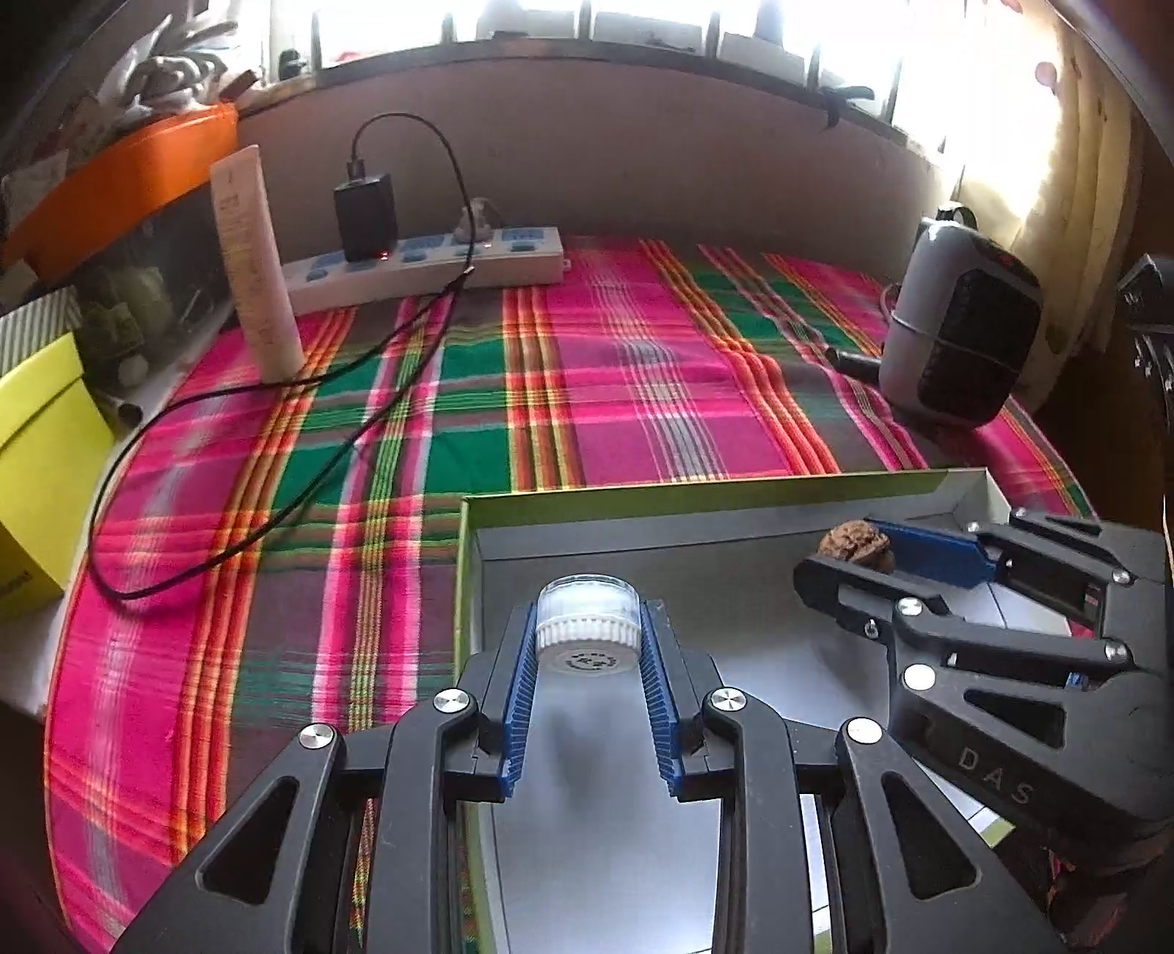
**Question:** The white cap at [588, 617] width in centimeters? Leave out the unit.
**Answer:** 2.5

